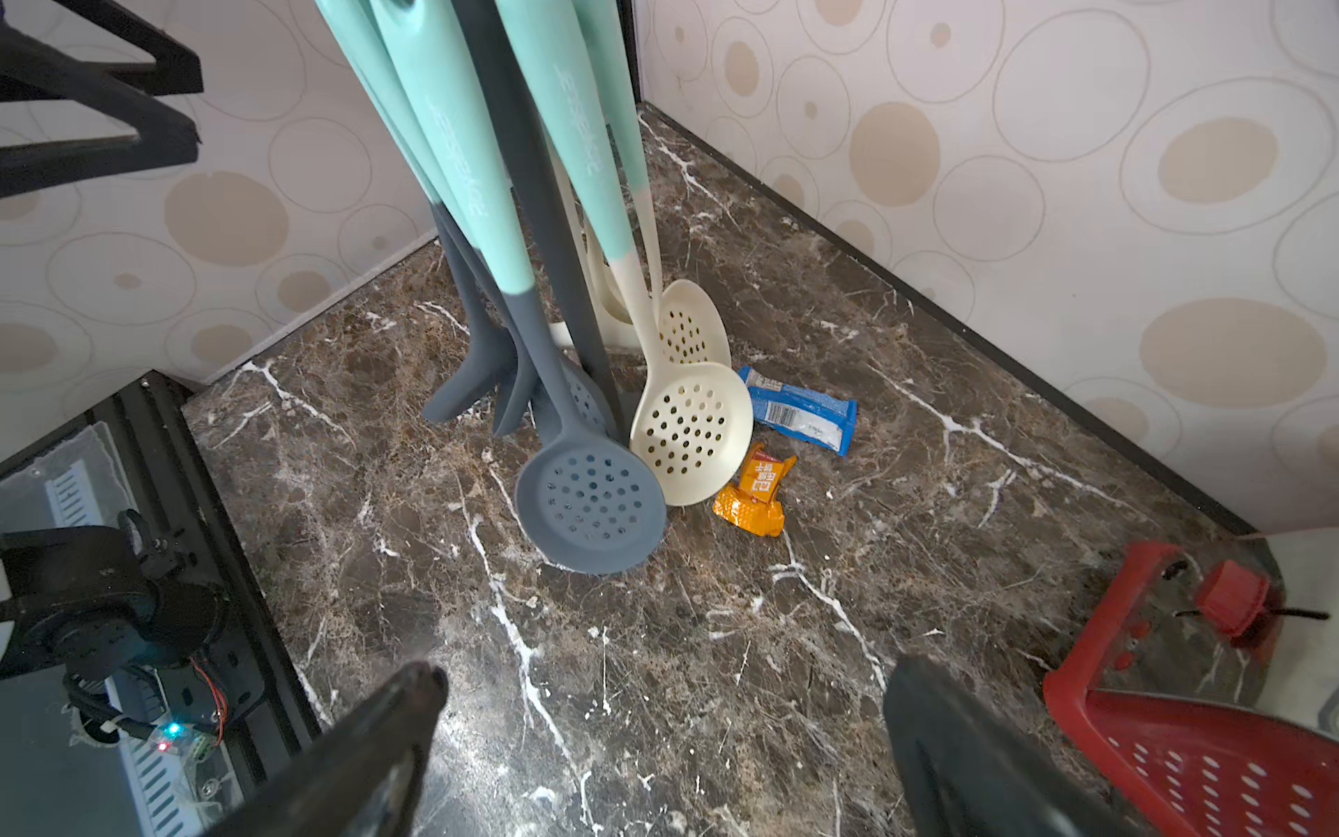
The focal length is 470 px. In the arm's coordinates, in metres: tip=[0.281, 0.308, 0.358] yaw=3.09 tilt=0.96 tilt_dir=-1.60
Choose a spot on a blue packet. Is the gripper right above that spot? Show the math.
Blue packet: at (800, 413)
Spot straight below the gripper: (682, 684)
Error right in the image ≈ 0.122 m
Error up in the image ≈ 0.226 m
Image right, in the arm's axes = (cos(yaw), sin(yaw)) = (cos(3.09), sin(3.09)) = (-0.999, 0.052)
Image up, in the arm's axes = (-sin(yaw), cos(yaw)) = (-0.052, -0.999)
Move = error right · image right + error up · image up = 0.122 · (-0.999, 0.052) + 0.226 · (-0.052, -0.999) = (-0.134, -0.219) m
Goal = tip + move = (0.281, 0.308) + (-0.134, -0.219) = (0.147, 0.089) m
Distance to move = √((-0.134)² + (-0.219)²) = 0.257 m
Lined up (within 0.02 m)? 0.257 ≥ 0.02, so no
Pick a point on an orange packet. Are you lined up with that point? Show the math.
Orange packet: at (754, 493)
Spot straight below the gripper: (682, 684)
Error right in the image ≈ 0.070 m
Error up in the image ≈ 0.149 m
Image right, in the arm's axes = (cos(yaw), sin(yaw)) = (cos(3.09), sin(3.09)) = (-0.999, 0.052)
Image up, in the arm's axes = (-sin(yaw), cos(yaw)) = (-0.052, -0.999)
Move = error right · image right + error up · image up = 0.070 · (-0.999, 0.052) + 0.149 · (-0.052, -0.999) = (-0.078, -0.145) m
Goal = tip + move = (0.281, 0.308) + (-0.078, -0.145) = (0.203, 0.163) m
Distance to move = √((-0.078)² + (-0.145)²) = 0.165 m
Lined up (within 0.02 m)? 0.165 ≥ 0.02, so no
